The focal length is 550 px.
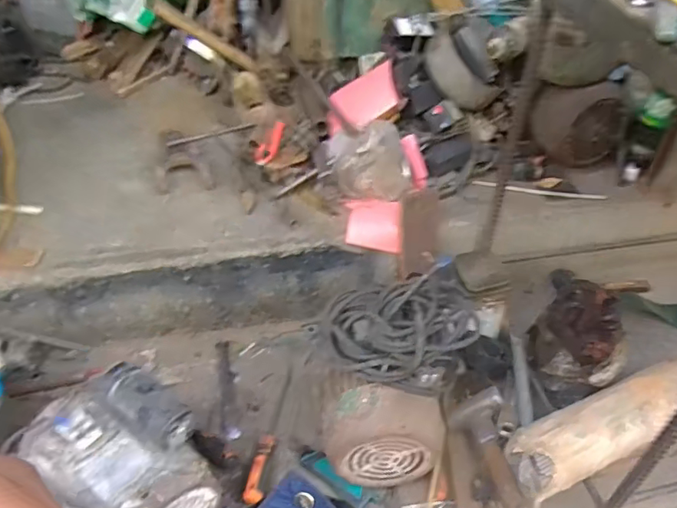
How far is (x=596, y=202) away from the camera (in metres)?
1.080

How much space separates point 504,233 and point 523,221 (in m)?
0.047

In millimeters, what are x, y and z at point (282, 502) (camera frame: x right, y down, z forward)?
(-32, 144, 303)

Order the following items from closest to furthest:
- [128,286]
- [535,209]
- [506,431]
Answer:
[506,431]
[128,286]
[535,209]

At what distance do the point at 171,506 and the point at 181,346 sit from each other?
477mm

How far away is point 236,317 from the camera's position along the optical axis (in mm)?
1040

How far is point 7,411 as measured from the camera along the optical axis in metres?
0.945

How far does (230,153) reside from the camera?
1.178 m

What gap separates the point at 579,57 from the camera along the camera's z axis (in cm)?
105.6

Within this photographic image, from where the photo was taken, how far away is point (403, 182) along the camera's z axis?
1052 millimetres

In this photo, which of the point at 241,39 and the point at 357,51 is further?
the point at 241,39

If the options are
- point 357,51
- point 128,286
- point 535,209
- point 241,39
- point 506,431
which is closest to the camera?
point 506,431

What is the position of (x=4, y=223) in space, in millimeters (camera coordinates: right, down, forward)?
(-555, -41, 1013)

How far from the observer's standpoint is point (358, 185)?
104.1 centimetres

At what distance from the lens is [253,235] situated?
1049mm

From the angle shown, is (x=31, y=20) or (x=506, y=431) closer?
(x=506, y=431)

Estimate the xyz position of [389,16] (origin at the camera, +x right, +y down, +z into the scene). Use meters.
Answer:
(0.121, -0.507, 1.275)

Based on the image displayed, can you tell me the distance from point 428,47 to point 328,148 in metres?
0.296

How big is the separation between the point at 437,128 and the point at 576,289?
432mm

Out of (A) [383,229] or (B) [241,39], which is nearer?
(A) [383,229]

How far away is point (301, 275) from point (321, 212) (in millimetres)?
123

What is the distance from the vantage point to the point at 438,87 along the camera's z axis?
1.145m

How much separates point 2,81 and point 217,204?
2.029 ft
